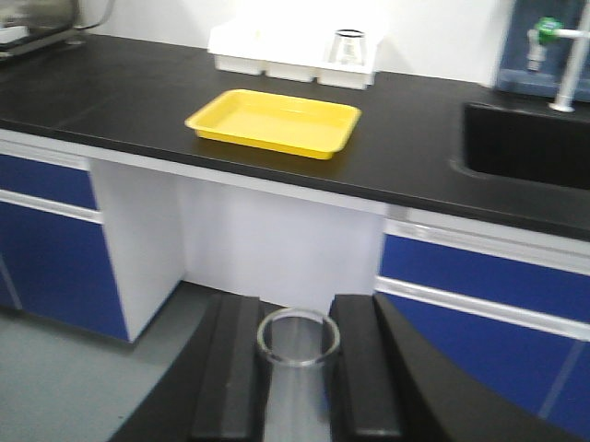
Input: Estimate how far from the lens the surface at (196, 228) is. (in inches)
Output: 60 in
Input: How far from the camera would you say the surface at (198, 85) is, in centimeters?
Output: 124 cm
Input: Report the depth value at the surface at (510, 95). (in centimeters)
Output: 127 cm
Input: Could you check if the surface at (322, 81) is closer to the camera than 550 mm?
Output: no
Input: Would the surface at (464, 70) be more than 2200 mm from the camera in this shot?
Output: no
